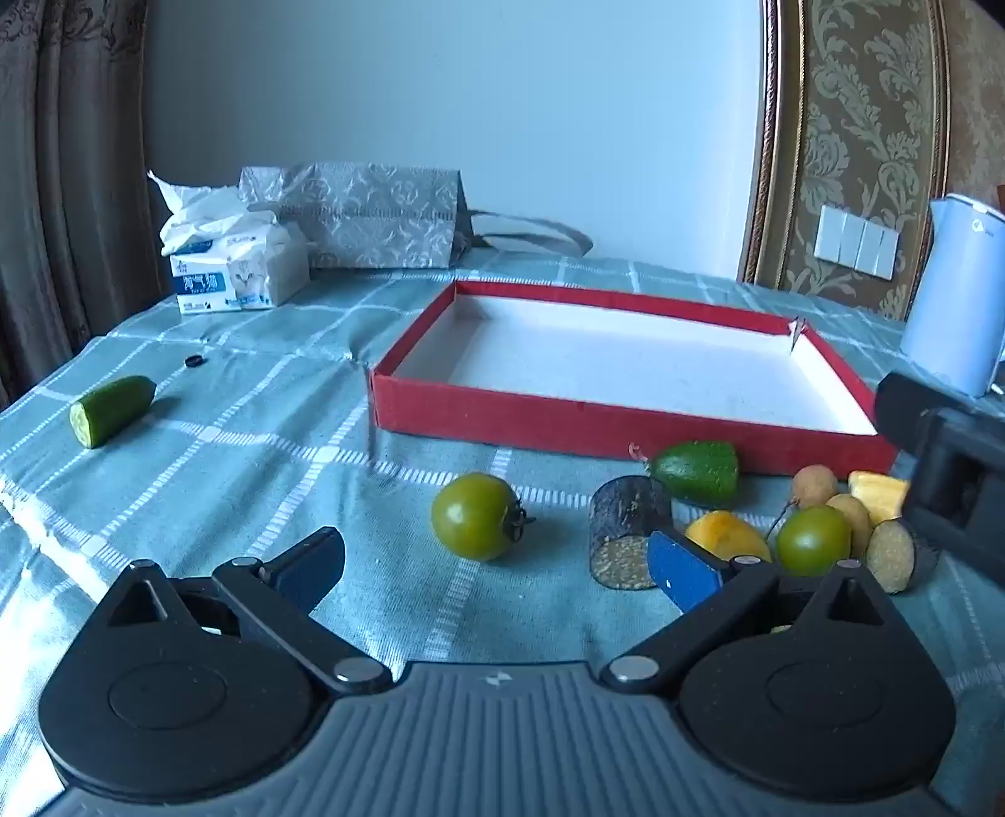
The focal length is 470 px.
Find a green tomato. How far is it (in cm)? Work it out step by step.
Location: (476, 516)
Edges: (443, 545), (513, 489)
Span in the image = sqrt((513 - 443)^2 + (545 - 489)^2) = 90 px
Real span: about 3.5 cm
Distance from the camera = focal length * real span / span in the image = 470 * 3.5 / 90 = 18.3 cm
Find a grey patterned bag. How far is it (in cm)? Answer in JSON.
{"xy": [377, 213], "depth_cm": 50.0}
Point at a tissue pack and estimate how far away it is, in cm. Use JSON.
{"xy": [236, 263], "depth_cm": 39.2}
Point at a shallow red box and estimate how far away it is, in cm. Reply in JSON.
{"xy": [553, 411], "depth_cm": 22.8}
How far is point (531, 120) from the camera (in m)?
0.657
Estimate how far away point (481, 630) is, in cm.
15.7
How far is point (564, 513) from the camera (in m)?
0.211
